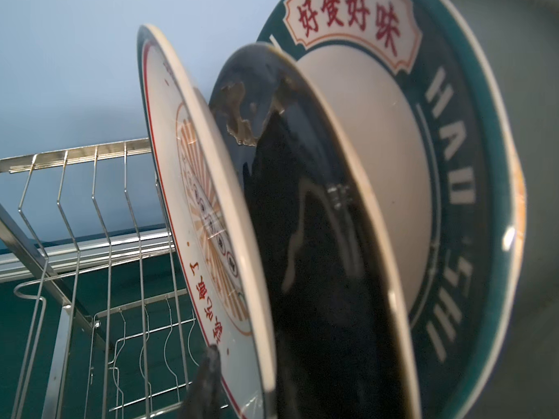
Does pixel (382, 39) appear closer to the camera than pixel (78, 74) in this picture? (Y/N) Y
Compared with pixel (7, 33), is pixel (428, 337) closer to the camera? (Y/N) Y
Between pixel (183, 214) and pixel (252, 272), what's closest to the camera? Pixel (252, 272) is the nearer one.
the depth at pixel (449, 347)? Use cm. The camera is 8.1cm from pixel (449, 347).
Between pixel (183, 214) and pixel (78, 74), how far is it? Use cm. Straight line: 24.6cm.
